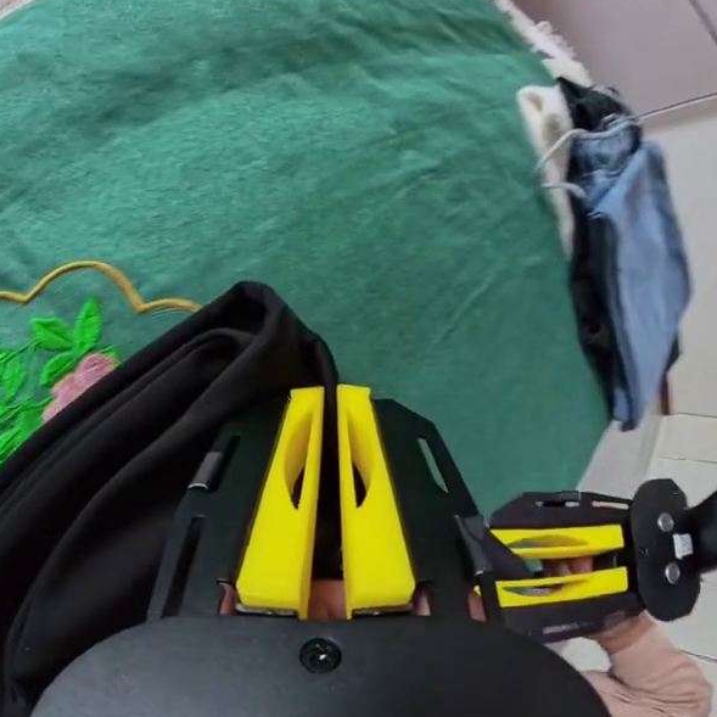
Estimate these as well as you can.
point (46, 285) observed depth - 0.161 metres
point (303, 217) depth from viewpoint - 0.253 metres
point (395, 532) depth estimate - 0.071 metres
sensor-to-point (570, 341) distance - 0.456 metres
point (96, 353) observed depth - 0.174 metres
